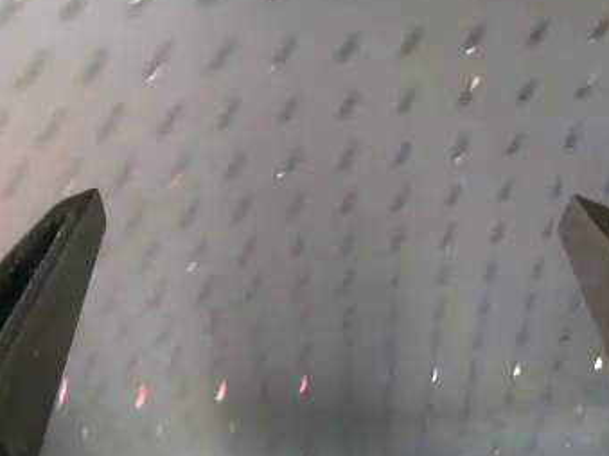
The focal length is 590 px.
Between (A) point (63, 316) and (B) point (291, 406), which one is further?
(B) point (291, 406)

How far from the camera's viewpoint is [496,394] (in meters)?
0.313

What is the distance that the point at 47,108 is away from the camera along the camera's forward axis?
212 millimetres

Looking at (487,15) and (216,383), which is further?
(216,383)

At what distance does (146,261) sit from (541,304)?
18.2cm

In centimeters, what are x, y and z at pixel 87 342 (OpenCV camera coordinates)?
(-10.6, 5.6, 28.0)

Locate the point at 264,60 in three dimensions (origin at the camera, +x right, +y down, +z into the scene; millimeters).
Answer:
(-14, -58, 205)

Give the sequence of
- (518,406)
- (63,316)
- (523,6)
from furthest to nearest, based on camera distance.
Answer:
(518,406), (523,6), (63,316)

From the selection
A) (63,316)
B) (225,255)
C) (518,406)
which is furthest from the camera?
(518,406)

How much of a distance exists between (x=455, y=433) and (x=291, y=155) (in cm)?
20.1

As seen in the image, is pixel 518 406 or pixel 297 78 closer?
pixel 297 78

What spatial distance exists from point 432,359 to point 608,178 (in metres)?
0.119

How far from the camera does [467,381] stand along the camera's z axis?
1.006ft

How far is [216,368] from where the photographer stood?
11.59 inches

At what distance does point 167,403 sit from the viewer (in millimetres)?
309

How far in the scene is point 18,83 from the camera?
207 mm

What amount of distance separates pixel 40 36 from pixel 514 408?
11.41 inches

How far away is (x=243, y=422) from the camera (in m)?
0.320

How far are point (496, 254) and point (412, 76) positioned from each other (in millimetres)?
93

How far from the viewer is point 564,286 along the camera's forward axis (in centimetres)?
27.0

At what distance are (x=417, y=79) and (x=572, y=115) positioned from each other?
0.060 m

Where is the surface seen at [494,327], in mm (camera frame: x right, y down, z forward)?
(91, 48, 284)

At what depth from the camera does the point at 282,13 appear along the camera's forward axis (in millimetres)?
197
